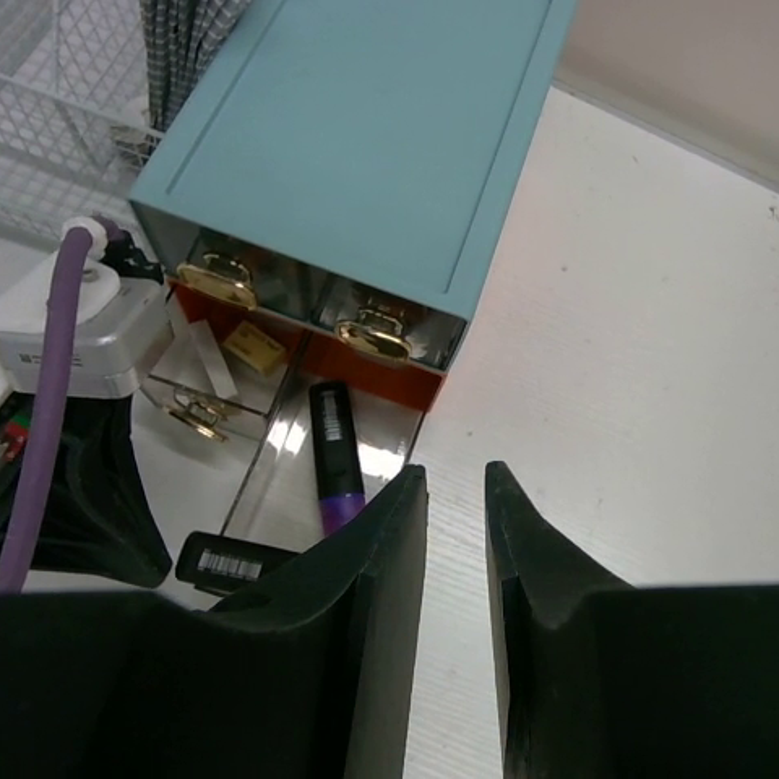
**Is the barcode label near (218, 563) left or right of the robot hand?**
Left

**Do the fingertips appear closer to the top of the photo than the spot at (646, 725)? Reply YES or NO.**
YES

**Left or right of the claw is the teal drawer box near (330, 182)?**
Left

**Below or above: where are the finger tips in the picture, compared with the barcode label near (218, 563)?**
Above

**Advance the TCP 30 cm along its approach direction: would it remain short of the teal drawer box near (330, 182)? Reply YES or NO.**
NO

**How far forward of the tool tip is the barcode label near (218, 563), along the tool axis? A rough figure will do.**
2 in

